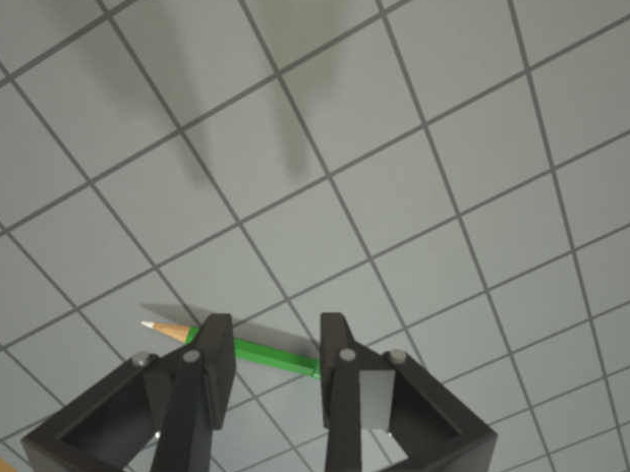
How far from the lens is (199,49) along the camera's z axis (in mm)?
133

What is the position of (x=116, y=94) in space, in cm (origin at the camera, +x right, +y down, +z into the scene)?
(-8.1, -5.7, 13.6)

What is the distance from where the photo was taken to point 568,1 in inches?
5.48

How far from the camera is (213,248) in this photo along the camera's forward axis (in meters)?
0.162

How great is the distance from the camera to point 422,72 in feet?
0.470

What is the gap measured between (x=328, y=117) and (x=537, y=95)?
0.091m

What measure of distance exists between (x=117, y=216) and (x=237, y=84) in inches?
3.13

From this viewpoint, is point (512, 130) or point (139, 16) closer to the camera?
point (139, 16)

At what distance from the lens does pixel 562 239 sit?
0.577 feet

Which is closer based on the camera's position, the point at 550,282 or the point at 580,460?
the point at 550,282

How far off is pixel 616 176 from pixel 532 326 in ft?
0.280

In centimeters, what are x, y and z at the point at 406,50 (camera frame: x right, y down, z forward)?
(3.6, -7.5, 14.0)

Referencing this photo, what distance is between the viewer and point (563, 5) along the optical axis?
13.9cm

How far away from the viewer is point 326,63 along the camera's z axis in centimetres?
13.9

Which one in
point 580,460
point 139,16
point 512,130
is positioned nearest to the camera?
point 139,16

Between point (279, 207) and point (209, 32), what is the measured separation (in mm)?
75

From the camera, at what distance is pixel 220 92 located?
0.139 meters

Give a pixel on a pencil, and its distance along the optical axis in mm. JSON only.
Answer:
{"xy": [249, 351], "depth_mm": 173}
